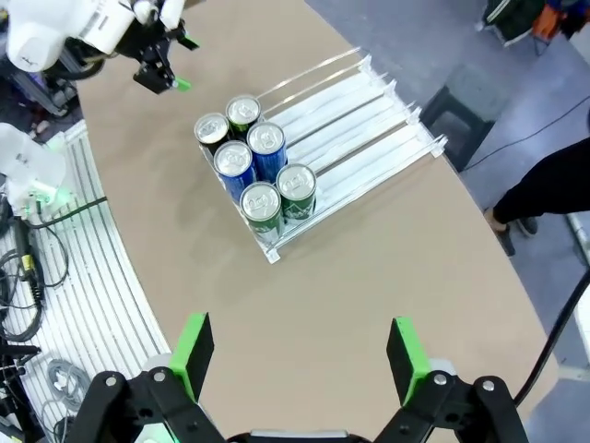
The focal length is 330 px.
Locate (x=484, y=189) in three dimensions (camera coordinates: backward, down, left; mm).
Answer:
(-1511, -217, -983)

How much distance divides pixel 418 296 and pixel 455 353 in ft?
0.408

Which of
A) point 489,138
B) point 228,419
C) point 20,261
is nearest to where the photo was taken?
point 228,419

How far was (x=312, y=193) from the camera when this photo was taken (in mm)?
419

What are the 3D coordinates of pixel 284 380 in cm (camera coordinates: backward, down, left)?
(-49.6, 23.9, 1.5)

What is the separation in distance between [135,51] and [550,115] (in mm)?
2325

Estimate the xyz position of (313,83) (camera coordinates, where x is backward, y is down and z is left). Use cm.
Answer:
(-61.8, -29.6, -4.0)

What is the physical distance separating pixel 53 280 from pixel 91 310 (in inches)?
5.75

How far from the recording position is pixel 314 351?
506mm

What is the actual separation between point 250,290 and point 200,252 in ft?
0.351

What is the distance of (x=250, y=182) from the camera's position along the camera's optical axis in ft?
1.522

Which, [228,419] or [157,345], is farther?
[157,345]

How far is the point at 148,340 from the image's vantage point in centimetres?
64.1

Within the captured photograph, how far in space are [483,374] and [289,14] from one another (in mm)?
863

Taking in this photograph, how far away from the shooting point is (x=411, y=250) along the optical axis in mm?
538

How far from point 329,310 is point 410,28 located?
199.0 centimetres

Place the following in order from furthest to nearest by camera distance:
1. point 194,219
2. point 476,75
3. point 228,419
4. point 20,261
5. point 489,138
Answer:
point 489,138 → point 476,75 → point 20,261 → point 194,219 → point 228,419

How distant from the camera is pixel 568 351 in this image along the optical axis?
1.290m

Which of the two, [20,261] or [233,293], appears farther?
[20,261]

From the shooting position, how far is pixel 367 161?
57.0cm

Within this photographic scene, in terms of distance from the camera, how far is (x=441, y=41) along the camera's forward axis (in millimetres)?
1718

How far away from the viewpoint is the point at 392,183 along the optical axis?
566 millimetres
